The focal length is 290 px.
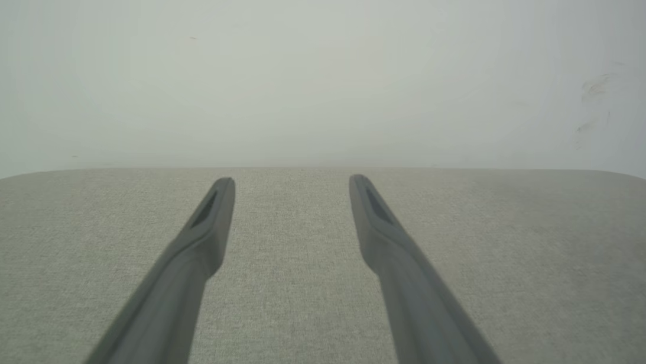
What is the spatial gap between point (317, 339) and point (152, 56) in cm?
51.6

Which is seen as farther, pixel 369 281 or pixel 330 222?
pixel 330 222

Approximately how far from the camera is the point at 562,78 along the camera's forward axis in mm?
603

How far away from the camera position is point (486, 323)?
0.23 metres

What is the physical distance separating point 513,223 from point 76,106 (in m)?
0.72

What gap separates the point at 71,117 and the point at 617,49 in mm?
1112

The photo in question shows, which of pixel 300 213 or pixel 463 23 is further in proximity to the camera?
pixel 463 23

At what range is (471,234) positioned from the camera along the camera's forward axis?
1.030 feet

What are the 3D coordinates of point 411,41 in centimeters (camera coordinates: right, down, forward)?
(16.1, -25.7, 52.3)

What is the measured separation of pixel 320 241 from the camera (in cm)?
28.5

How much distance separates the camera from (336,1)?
1.544ft

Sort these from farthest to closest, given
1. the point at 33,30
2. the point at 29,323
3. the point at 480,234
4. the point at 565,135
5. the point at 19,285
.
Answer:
the point at 565,135 → the point at 33,30 → the point at 480,234 → the point at 19,285 → the point at 29,323

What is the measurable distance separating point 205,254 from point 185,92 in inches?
20.62

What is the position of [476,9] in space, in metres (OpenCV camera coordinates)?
(0.276, -0.310, 0.510)

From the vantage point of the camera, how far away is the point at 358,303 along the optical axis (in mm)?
232

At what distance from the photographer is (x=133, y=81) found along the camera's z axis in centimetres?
49.2

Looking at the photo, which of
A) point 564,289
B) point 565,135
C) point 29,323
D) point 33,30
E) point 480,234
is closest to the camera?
point 29,323

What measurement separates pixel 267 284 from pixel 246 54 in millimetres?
411

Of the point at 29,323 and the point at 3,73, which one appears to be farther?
the point at 3,73

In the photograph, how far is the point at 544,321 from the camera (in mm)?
233

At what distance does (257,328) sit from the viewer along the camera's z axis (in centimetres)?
20.9

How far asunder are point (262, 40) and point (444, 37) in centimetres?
33.3

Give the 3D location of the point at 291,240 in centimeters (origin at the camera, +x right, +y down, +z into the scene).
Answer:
(-3.1, 5.6, 28.4)
